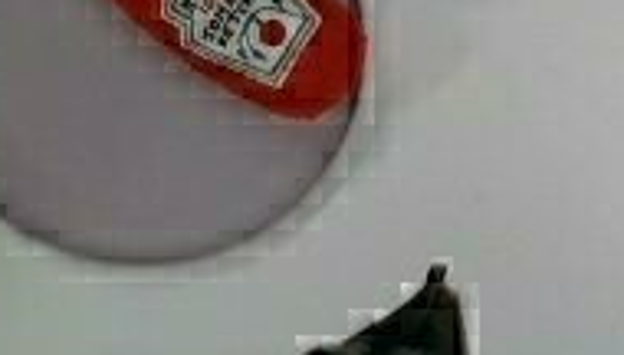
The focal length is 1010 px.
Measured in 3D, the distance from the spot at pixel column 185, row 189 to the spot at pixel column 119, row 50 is 83 mm.
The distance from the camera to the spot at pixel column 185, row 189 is 563 mm.
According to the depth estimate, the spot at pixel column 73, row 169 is 564 mm from the camera.
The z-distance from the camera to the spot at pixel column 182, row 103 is 561 mm.
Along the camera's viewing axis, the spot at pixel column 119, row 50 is 561 mm out.
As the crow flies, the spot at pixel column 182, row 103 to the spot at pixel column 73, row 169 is 68 mm.
